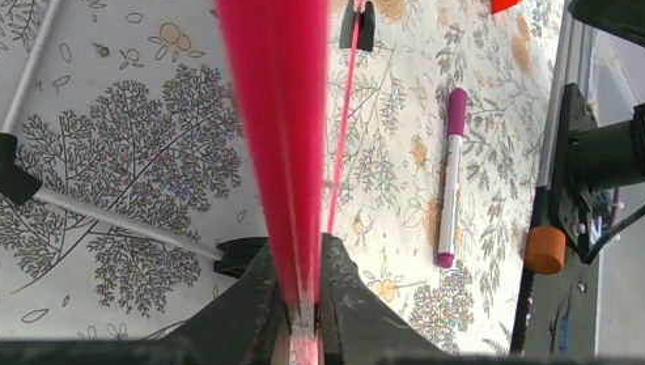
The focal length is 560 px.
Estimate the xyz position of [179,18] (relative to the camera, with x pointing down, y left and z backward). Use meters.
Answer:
(-0.076, 0.067, -0.260)

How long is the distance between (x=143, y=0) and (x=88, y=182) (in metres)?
0.089

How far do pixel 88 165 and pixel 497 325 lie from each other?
0.314 meters

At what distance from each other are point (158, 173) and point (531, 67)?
0.454m

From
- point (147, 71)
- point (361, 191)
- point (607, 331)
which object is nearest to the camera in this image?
point (147, 71)

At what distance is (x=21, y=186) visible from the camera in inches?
7.54

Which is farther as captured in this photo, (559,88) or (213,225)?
(559,88)

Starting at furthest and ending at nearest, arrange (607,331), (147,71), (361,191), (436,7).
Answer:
(607,331) → (436,7) → (361,191) → (147,71)

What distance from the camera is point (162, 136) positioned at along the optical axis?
0.240 meters

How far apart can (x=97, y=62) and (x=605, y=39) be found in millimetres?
766

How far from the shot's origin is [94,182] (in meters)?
0.214

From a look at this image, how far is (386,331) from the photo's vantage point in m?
0.085

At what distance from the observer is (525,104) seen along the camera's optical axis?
0.538 m

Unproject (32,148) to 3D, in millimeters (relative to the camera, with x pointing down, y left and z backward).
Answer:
(-12, 105, -199)

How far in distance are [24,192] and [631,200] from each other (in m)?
0.703

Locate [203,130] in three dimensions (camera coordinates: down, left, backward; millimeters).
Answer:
(-24, 55, -257)

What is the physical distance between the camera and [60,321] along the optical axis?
19.4cm

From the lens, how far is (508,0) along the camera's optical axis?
0.534 m

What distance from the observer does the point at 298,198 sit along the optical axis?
70 mm

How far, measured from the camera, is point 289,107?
2.29 inches

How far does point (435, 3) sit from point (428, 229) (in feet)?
0.627

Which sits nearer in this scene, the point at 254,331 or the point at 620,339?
the point at 254,331
